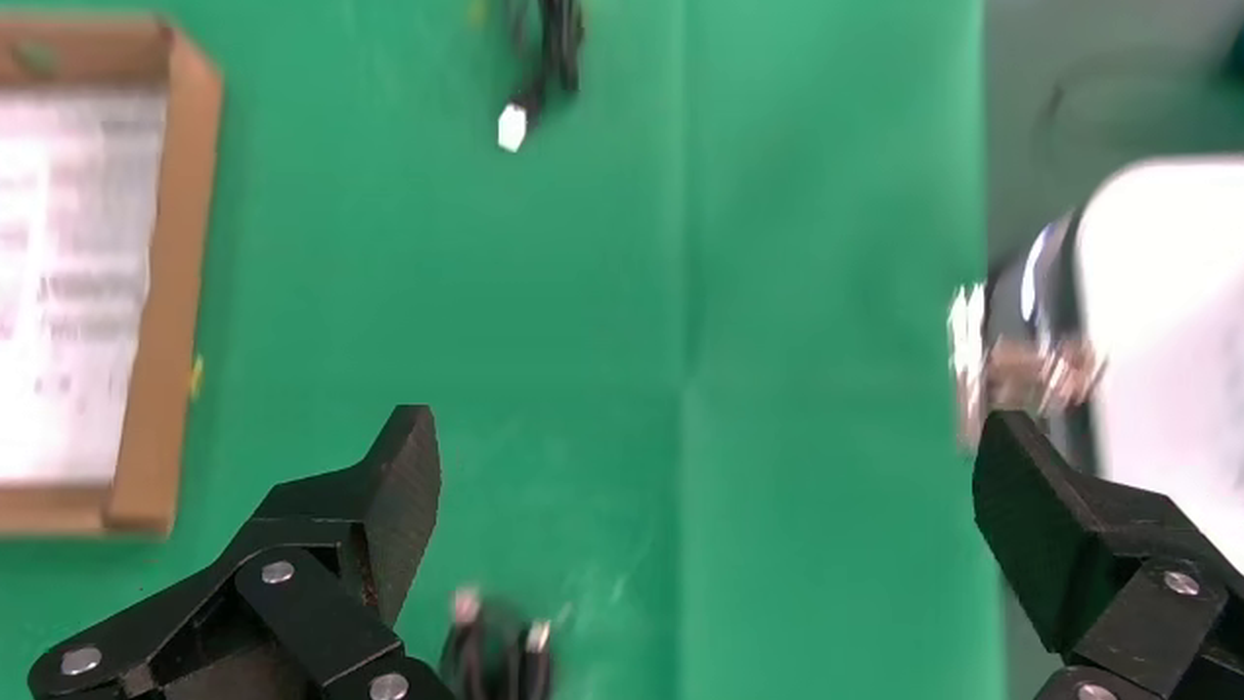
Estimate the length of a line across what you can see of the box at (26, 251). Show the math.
Physical span ≈ 24.2 cm
Opposite edges: (26, 14), (26, 532)
Span in the image = 532 − 14 = 518 px
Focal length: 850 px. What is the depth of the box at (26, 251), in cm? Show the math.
Distance from the camera = focal length × physical span / span in the image = 850 × 24.2 / 518 = 39.7 cm
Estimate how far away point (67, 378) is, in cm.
39.8
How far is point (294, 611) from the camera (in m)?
0.10
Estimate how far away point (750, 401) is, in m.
0.40
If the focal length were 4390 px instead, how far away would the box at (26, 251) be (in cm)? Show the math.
Distance from the camera = focal length × physical span / span in the image = 4390 × 24.2 / 518 = 205.1 cm
